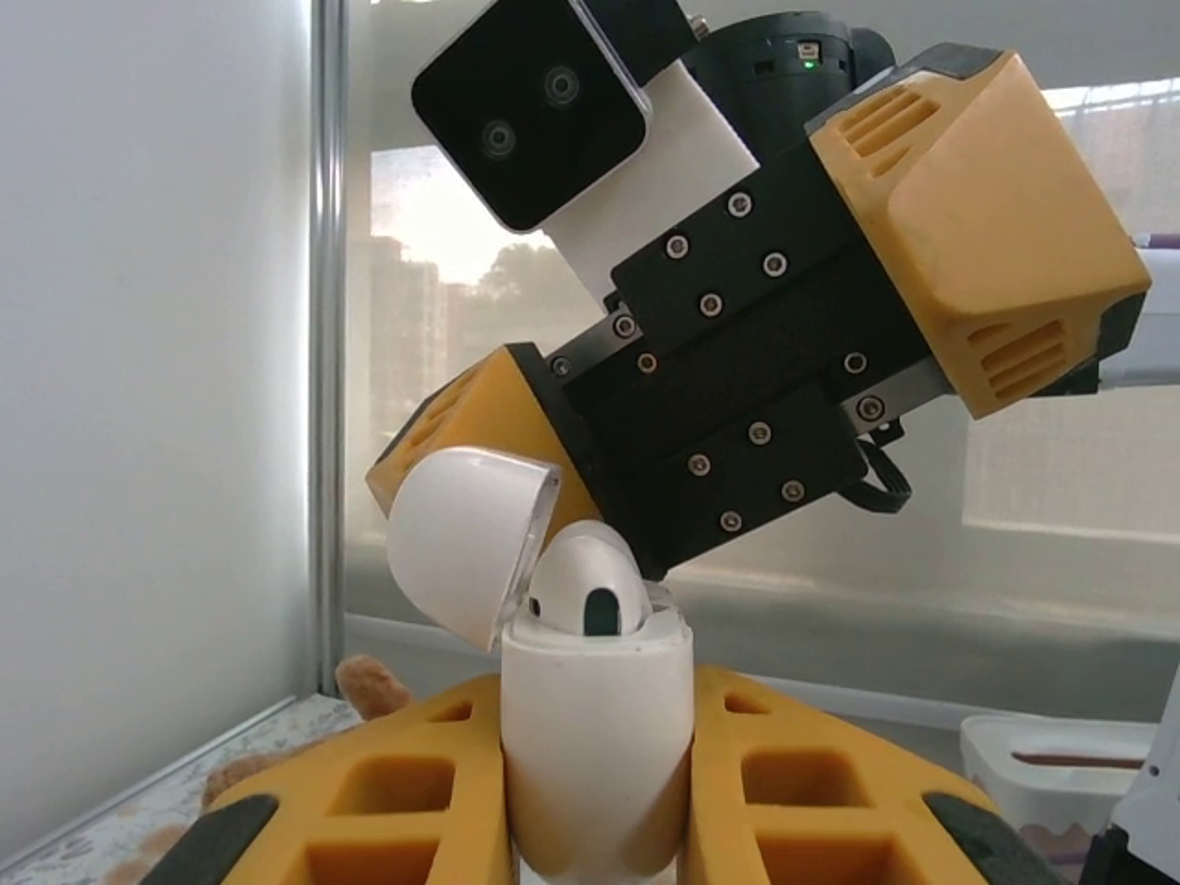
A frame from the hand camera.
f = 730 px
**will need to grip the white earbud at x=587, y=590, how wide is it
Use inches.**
0.5

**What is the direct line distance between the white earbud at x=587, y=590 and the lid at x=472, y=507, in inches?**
0.7

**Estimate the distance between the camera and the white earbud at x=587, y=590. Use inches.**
3.1

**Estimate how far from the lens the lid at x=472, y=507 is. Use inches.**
3.5

